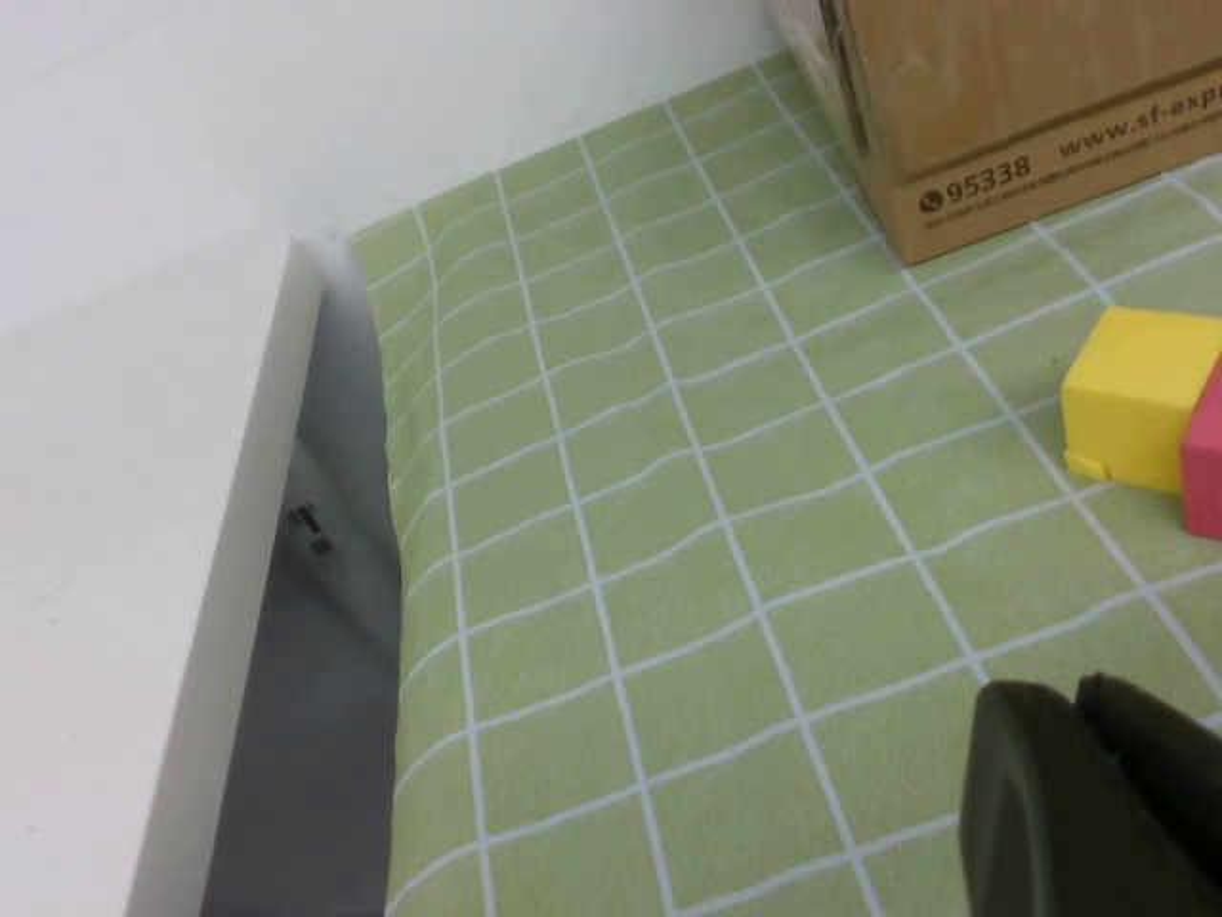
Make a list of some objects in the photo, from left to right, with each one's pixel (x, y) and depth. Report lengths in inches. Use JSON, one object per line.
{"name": "brown cardboard box", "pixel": [959, 123], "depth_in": 15.8}
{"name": "yellow block", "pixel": [1129, 398], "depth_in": 12.4}
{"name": "red block", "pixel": [1201, 442], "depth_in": 11.6}

